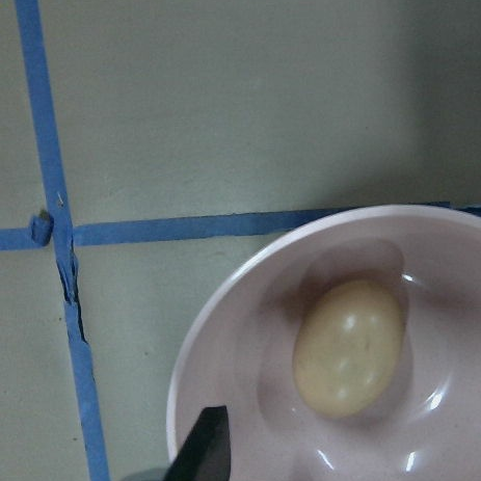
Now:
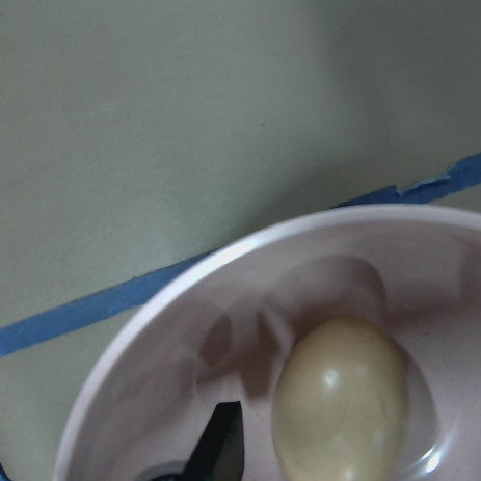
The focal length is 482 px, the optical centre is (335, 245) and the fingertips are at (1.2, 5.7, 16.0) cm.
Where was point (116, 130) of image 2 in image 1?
[257, 99]
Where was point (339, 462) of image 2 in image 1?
[336, 382]
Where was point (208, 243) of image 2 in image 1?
[296, 204]
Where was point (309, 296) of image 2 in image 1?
[351, 261]
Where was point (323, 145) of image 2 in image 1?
[405, 157]
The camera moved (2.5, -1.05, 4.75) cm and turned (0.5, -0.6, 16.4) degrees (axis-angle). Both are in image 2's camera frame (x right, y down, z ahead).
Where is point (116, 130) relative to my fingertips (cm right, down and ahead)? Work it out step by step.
Match in image 1: (257, 99)
Lens distortion: small
Corrected for the turn = (257, 99) rotated by (-0.5, 0.6, -16.4) degrees = (225, 131)
Disparity in x = 225 - 116 = 109 px
Pixels from centre = 225 - 335 = -110 px
Depth = (focal length · move right - pixels from centre · move ahead) / disparity = (482 · 2.5 - (-110) · 4.75) / 109 = (1205 - (-522.5)) / 109 = 1727.5 / 109 = 15.8 cm
Right of the camera = (x - centre x) · depth / focal length = (116 - 335) · 15.8 / 482 = -7.2 cm
Down from the camera = (y - centre y) · depth / focal length = (130 - 245) · 15.8 / 482 = -3.8 cm
From the fingertips = (right, down, depth) - fingertips = (-7.2, -3.8, 15.8) - (1.2, 5.7, 16.0) = (-8.4, -9.5, -0.2) cm
Between the fingers? no
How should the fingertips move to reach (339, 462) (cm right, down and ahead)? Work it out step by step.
Match in image 1: (336, 382)
Lens distortion: small
Corrected for the turn = (336, 382) rotated by (-0.5, 0.6, -16.4) degrees = (380, 380)
Disparity in y = 380 - 462 = -82 px
Pixels from centre = 380 - 245 = 135 px
Depth = (focal length · move down - pixels from centre · move ahead) / disparity = (482 · (-1.05) - 135 · 4.75) / (-82) = (-506.1 - 641.25) / (-82) = -1147.35 / (-82) = 14.0 cm
Right of the camera = (x - centre x) · depth / focal length = (339 - 335) · 14.0 / 482 = 0.1 cm
Down from the camera = (y - centre y) · depth / focal length = (462 - 245) · 14.0 / 482 = 6.3 cm
From the fingertips = (right, down, depth) - fingertips = (0.1, 6.3, 14.0) - (1.2, 5.7, 16.0) = (-1.1, 0.6, -2.0) cm
Between the fingers? yes
